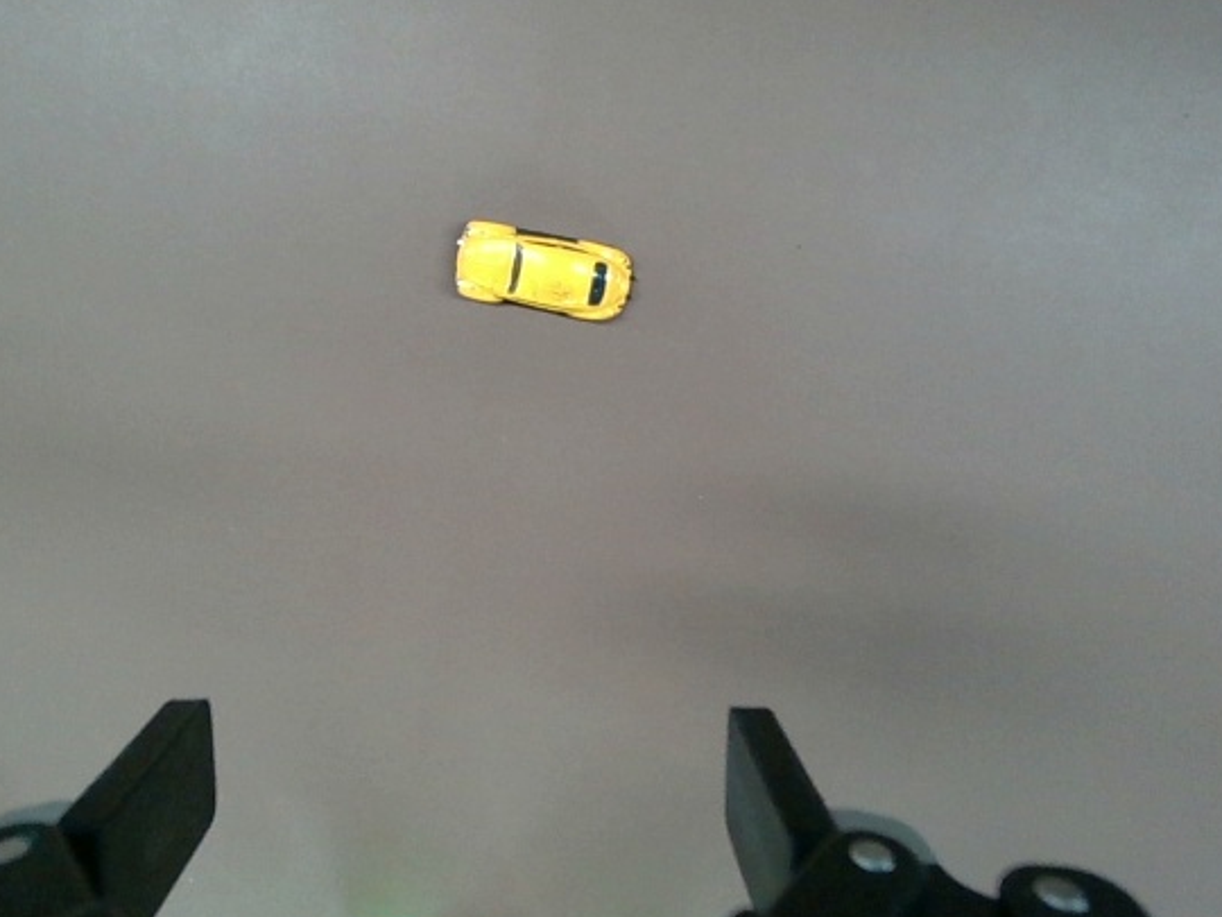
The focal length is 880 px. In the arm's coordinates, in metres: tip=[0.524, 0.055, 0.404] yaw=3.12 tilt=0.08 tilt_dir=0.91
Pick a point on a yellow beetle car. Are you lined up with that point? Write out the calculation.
Yellow beetle car: pixel (566, 277)
Going straight down, the gripper lands at: (542, 385)
Offset right in the picture ≈ 0.016 m
Offset up in the picture ≈ 0.070 m
Picture right, in the arm's axes = (cos(yaw), sin(yaw)) = (cos(3.12), sin(3.12)) = (-1.000, 0.022)
Picture up, in the arm's axes = (-sin(yaw), cos(yaw)) = (-0.022, -1.000)
Move = offset right × picture right + offset up × picture up = 0.016 × (-1.000, 0.022) + 0.070 × (-0.022, -1.000) = (-0.018, -0.070) m
Target = tip + move = (0.524, 0.055) + (-0.018, -0.070) = (0.506, -0.015) m
Distance to move = √((-0.018)² + (-0.070)²) = 0.072 m
Lined up (within 0.02 m)? 0.072 ≥ 0.02, so no
